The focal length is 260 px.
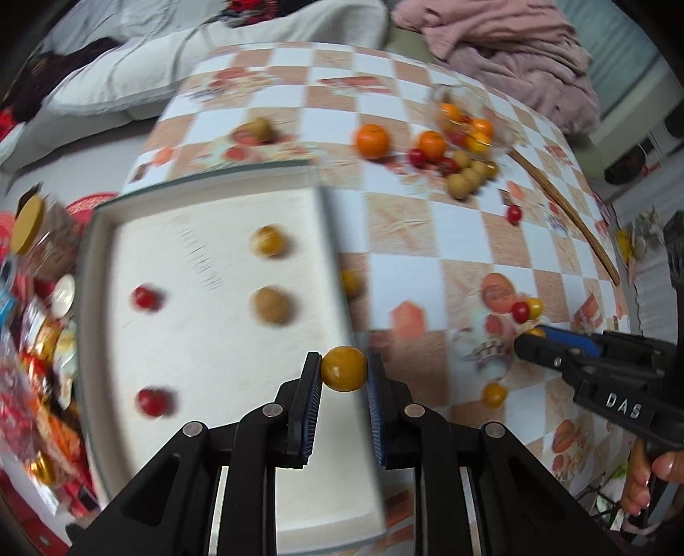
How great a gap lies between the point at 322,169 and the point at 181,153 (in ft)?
0.516

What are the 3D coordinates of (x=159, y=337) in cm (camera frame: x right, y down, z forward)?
(-14.1, 3.5, 16.3)

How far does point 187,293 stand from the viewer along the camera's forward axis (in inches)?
6.93

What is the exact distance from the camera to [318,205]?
0.604 ft

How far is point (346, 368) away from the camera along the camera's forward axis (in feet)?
0.356

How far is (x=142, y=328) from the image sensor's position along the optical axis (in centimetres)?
16.1

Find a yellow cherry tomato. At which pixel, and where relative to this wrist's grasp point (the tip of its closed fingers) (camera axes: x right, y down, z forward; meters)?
(344, 369), offset (0.000, -0.002, -0.022)

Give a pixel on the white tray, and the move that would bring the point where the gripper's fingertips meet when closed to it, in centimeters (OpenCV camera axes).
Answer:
(205,325), offset (-10.1, -1.0, 4.2)

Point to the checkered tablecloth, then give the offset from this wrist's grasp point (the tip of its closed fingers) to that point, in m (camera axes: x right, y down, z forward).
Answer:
(462,231), offset (0.117, -0.095, 0.109)

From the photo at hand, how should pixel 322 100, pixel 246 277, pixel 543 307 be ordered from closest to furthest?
pixel 246 277, pixel 543 307, pixel 322 100

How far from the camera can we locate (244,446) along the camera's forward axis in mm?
55

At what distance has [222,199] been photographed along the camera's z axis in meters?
0.204

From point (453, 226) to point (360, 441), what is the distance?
8.25 inches

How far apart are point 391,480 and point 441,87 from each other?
43.7cm

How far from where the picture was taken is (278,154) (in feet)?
0.756

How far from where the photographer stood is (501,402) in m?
0.181

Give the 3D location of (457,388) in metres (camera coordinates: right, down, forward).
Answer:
(0.094, 0.081, 0.196)

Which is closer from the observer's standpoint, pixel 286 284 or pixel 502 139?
pixel 286 284

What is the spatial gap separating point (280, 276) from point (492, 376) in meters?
0.202

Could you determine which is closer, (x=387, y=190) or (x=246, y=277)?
(x=246, y=277)
